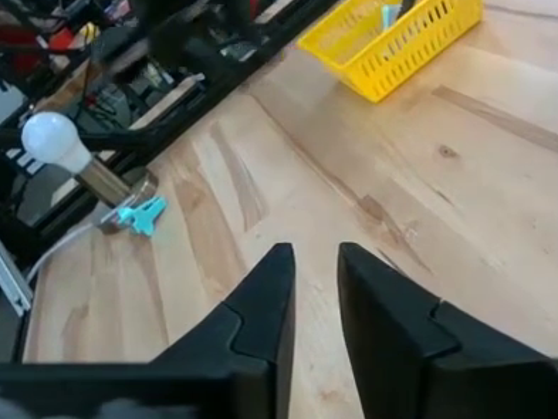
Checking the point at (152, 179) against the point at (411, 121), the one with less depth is the point at (411, 121).
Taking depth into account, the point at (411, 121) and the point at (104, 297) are 35 cm apart.
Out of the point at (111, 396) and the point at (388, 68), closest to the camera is the point at (111, 396).
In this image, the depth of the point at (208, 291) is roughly 39 cm.
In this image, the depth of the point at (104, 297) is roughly 48 cm.
